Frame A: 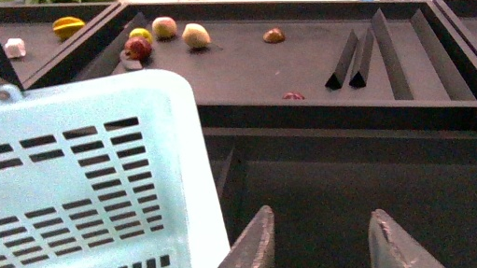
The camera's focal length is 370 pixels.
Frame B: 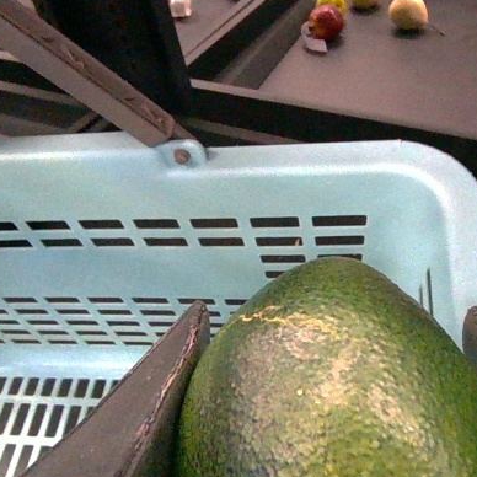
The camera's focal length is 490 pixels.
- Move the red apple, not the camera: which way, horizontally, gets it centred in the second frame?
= left
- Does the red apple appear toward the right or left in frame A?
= left
